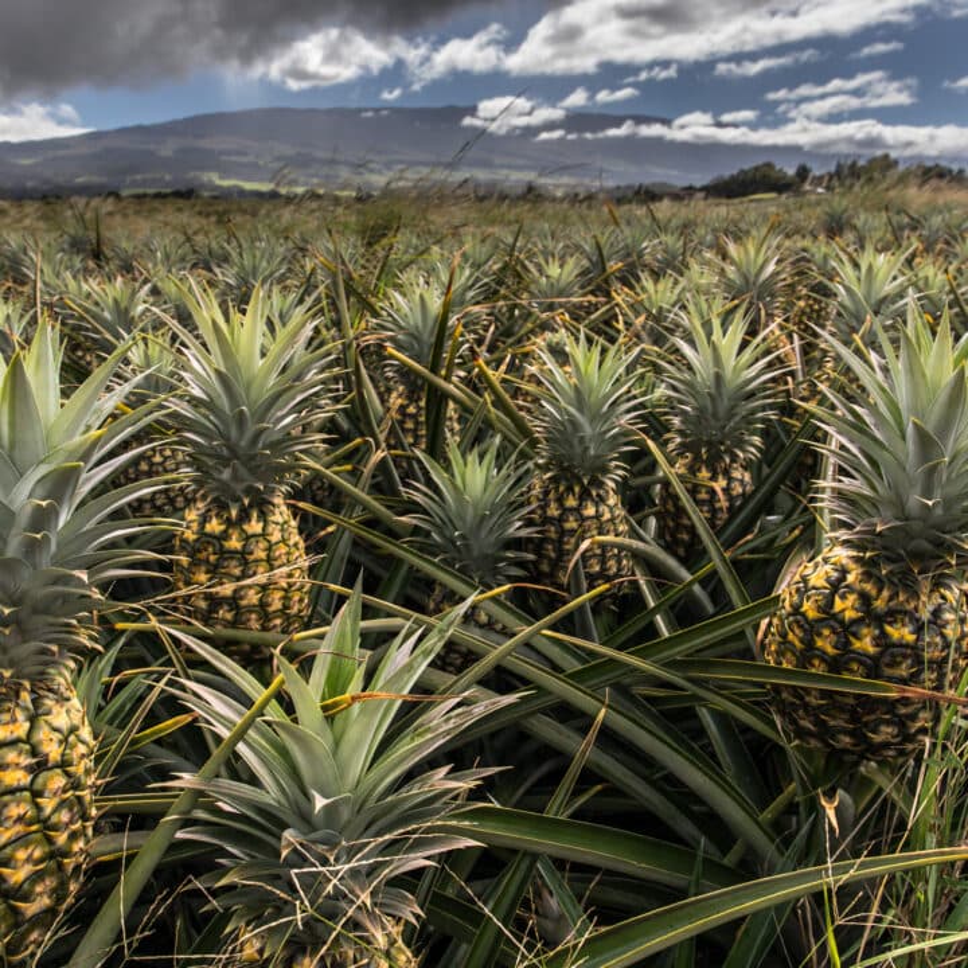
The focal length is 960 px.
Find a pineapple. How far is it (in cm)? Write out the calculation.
Location: (245, 463)
Opposite edges: (242, 627), (256, 288)
Span in the image = √((256 − 242)² + (627 − 288)²) = 339 px
Real span ≈ 33.1 cm
Distance from the camera = focal length × real span ÷ span in the image = 960 × 33.1 ÷ 339 = 93.7 cm
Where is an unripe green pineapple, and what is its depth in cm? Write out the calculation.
Location: (713, 420)
Opposite edges: (689, 557), (729, 315)
Span in the image = √((729 − 689)² + (557 − 315)²) = 245 px
Real span ≈ 29.9 cm
Distance from the camera = focal length × real span ÷ span in the image = 960 × 29.9 ÷ 245 = 117.2 cm
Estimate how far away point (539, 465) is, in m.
1.13
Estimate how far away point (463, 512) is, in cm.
99.2
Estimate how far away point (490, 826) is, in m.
0.68
